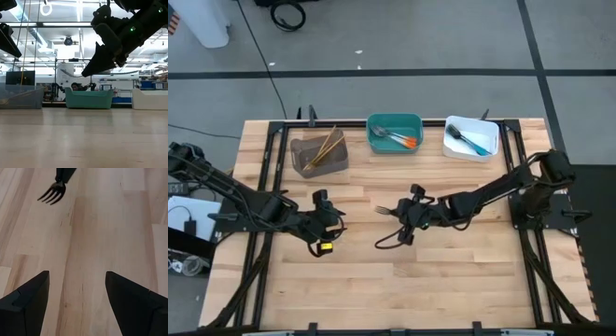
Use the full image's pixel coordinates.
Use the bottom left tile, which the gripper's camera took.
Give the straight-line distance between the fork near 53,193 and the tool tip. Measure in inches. Approximately 5.6 inches.
